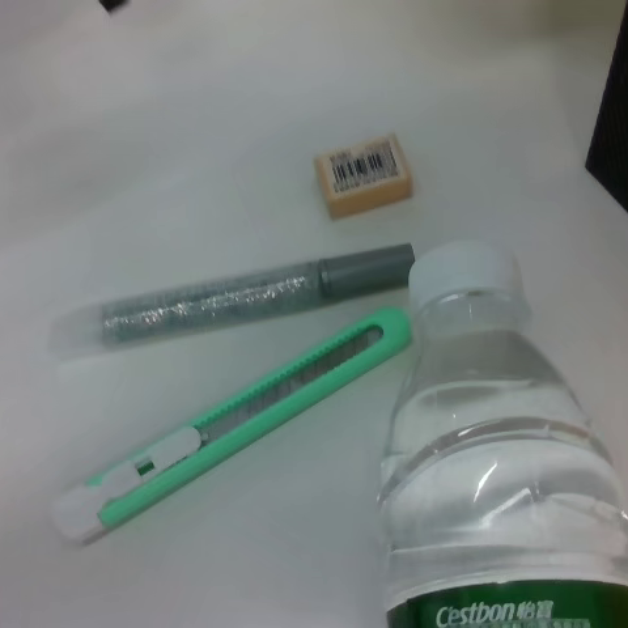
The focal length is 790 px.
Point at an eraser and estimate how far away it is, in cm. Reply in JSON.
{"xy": [365, 177], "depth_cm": 28.3}
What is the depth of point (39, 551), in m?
0.254
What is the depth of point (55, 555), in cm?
25.3
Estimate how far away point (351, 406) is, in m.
0.259
